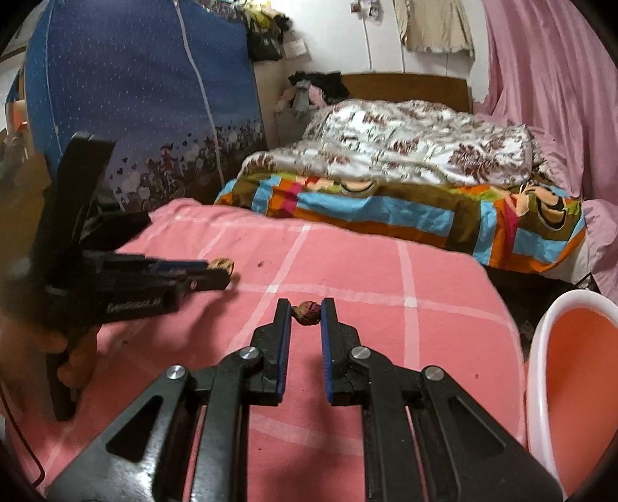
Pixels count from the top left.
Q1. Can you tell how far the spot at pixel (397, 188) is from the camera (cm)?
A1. It's about 52.5 centimetres away.

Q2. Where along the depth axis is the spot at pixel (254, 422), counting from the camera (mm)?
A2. Approximately 101 millimetres.

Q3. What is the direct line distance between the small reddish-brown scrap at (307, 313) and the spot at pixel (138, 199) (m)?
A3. Estimated: 1.002 metres.

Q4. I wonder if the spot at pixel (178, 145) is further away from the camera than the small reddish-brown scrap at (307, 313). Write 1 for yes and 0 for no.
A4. 1

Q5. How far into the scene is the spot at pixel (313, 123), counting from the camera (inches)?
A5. Around 63.7 inches.

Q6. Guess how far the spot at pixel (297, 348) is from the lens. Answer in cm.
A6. Somewhere near 13.9 centimetres.

